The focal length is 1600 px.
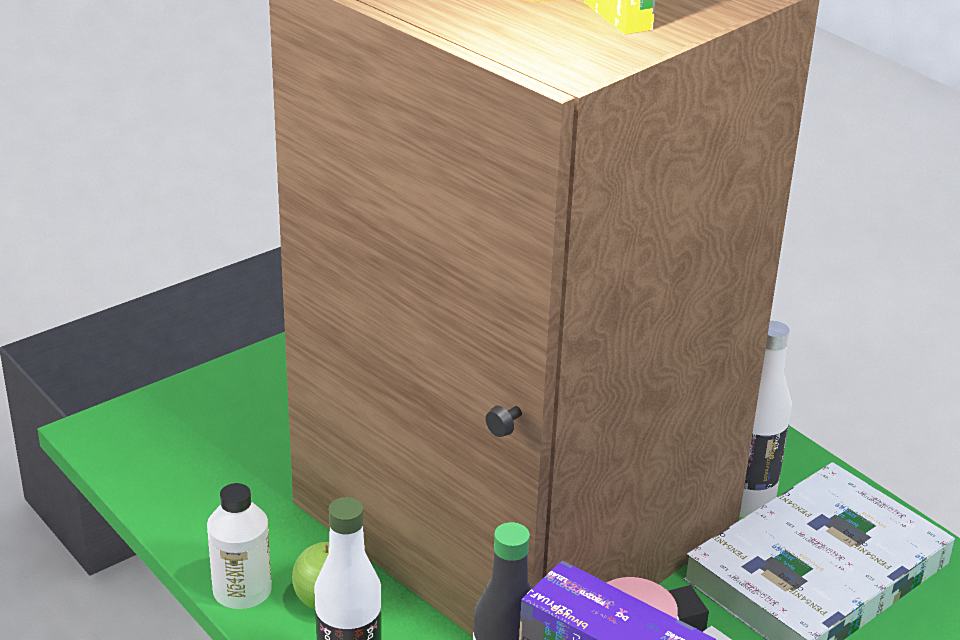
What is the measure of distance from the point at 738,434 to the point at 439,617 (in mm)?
359

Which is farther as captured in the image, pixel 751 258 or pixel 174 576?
pixel 174 576

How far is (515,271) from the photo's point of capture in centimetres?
132.5

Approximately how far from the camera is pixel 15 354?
2.909 metres

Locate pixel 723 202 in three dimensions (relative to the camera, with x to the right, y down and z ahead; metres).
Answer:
(0.218, -0.105, 1.434)

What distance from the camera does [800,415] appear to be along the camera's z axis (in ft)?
11.271

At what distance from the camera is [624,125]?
1273mm

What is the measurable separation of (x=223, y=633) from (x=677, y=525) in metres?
0.470

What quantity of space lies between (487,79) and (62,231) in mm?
2917

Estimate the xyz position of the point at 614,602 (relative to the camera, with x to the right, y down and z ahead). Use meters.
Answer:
(0.113, 0.238, 1.347)

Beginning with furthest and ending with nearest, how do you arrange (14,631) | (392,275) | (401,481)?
(14,631), (401,481), (392,275)

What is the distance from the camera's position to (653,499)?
1.577 m

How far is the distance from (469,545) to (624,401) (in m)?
0.214

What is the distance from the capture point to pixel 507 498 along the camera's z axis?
57.38 inches

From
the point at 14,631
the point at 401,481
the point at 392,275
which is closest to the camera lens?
the point at 392,275

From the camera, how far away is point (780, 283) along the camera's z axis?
3875 mm

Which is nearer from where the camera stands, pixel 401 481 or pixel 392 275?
pixel 392 275

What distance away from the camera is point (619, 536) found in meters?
1.558

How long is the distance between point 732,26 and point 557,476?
41.9 cm

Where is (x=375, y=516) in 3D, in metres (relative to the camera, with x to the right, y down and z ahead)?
(-0.107, 0.201, 1.637)

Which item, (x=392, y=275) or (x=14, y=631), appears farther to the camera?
(x=14, y=631)

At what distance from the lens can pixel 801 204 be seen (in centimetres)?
420.2

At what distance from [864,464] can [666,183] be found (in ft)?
6.860
